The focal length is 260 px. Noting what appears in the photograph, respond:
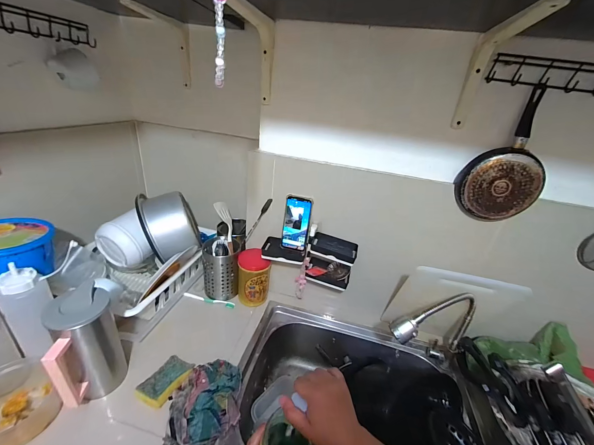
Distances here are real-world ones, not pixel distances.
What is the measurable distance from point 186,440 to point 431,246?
0.735m

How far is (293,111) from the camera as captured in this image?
27.36 inches

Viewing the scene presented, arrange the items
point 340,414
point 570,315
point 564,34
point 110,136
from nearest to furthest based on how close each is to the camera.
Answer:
point 340,414 < point 564,34 < point 110,136 < point 570,315

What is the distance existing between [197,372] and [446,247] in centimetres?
72.2

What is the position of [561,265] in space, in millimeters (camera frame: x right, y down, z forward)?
(982, 158, 964)

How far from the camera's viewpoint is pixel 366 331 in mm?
811

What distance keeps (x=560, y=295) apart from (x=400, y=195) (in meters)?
0.912

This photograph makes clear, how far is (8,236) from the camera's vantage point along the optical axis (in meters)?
0.562

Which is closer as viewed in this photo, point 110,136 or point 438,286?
point 438,286

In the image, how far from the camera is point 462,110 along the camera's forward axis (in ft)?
1.916

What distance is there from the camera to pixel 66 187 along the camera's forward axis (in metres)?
0.786

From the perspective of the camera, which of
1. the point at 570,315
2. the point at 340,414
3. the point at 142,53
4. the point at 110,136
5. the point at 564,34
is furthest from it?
the point at 570,315

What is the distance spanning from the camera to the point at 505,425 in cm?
46.2

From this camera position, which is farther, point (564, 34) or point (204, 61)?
point (204, 61)

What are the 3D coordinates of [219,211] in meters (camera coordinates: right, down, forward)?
(-0.250, -0.035, 0.840)

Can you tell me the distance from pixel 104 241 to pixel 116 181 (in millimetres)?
309

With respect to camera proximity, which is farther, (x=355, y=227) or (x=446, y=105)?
(x=355, y=227)

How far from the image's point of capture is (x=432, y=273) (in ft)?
2.029

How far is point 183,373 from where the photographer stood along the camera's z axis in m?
0.612

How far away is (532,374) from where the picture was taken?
56.1 centimetres

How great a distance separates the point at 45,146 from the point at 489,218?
3.851ft

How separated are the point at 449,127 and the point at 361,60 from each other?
26.1 centimetres

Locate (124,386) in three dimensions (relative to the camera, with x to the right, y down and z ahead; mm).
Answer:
(-388, 370, 585)
